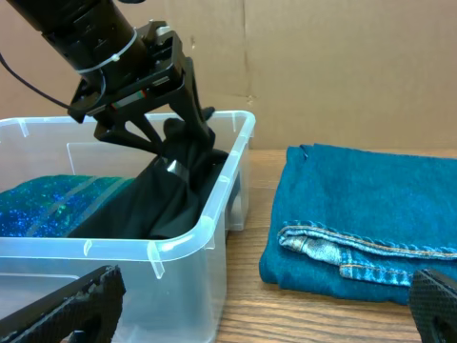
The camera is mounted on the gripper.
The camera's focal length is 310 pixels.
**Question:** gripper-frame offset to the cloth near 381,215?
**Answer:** right: 0.126 m; down: 0.115 m; forward: 0.217 m

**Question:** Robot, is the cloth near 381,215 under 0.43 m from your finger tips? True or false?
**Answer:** true

